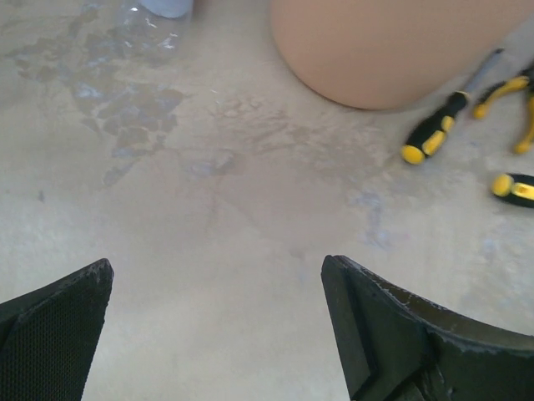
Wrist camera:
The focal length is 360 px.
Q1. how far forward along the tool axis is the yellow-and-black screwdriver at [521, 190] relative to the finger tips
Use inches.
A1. 6.0 in

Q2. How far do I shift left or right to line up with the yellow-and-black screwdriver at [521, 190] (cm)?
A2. 27.0 cm to the right

